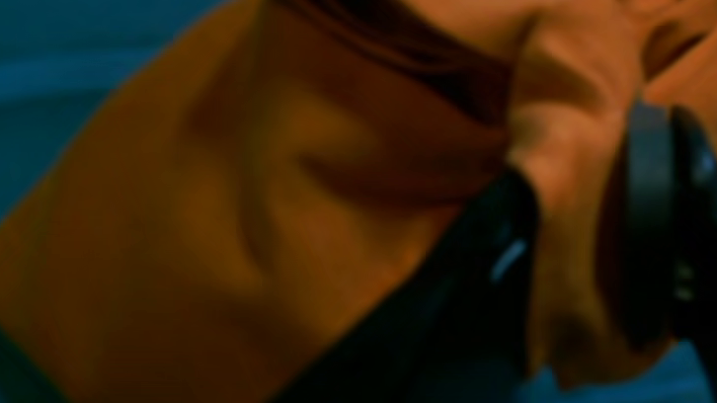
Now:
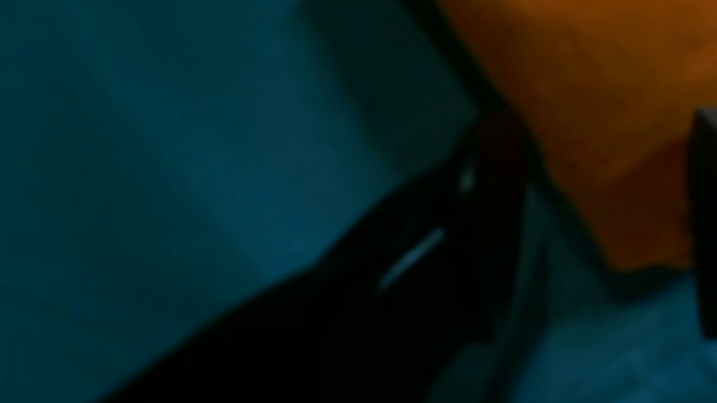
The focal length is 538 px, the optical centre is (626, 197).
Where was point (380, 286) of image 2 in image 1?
on the gripper
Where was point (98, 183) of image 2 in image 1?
out of view
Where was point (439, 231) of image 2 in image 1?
on the gripper
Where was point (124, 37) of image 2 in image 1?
out of view
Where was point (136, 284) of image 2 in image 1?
out of view
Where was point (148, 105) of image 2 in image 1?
out of view
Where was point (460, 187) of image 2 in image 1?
on the gripper
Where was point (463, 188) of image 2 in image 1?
on the gripper
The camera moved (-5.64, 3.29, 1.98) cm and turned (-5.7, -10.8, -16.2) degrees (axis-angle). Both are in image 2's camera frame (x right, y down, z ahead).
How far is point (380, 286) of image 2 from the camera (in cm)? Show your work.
Same point in image 1: it moves with the camera, so can't triangulate
Depth ~ 6.8 cm
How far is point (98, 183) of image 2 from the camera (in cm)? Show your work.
Same point in image 1: out of view, so can't triangulate
Depth ~ 15.2 cm
